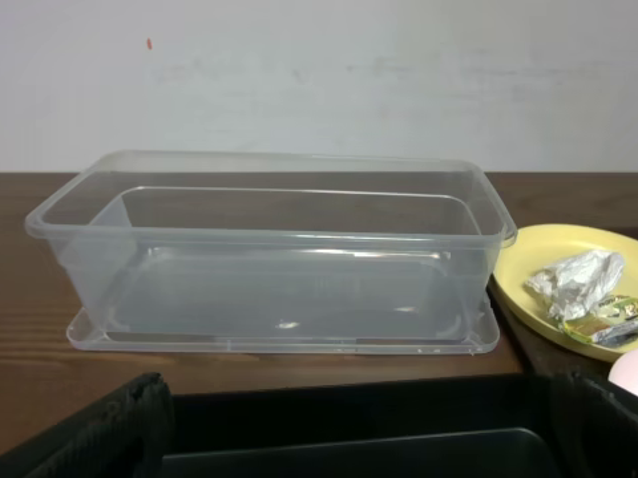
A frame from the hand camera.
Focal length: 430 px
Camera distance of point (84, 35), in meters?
Somewhere near 0.520m.

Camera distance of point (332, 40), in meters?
Somewhere near 0.514m.

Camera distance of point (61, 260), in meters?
Somewhere near 0.299m.

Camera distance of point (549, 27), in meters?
Somewhere near 0.500m.

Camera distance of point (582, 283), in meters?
Somewhere near 0.329m.

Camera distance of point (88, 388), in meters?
Somewhere near 0.303m.

